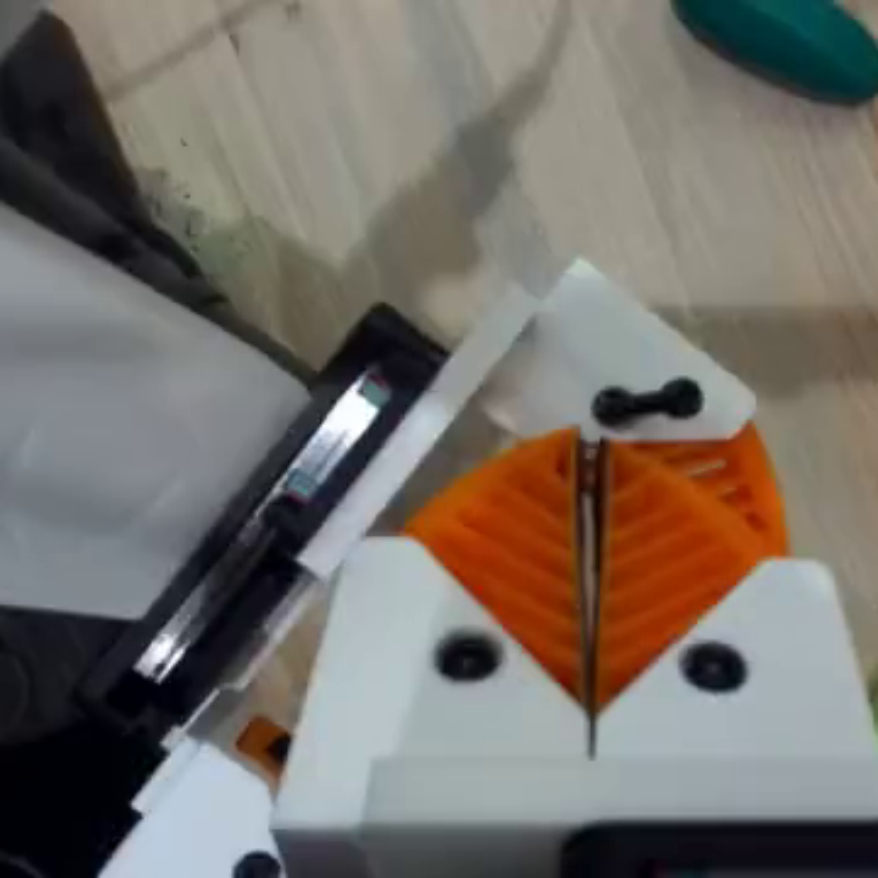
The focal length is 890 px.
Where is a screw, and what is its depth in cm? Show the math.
Pixel: (647, 403)
Edges: (593, 410), (704, 395)
Size in the image = sqrt((704 - 593)^2 + (410 - 395)^2) = 112 px
True size: about 2.3 cm
Depth = focal length * true size / size in the image = 890 * 2.3 / 112 = 18.3 cm
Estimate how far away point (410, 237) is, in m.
0.364
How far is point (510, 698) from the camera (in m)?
0.116
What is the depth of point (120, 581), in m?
0.166
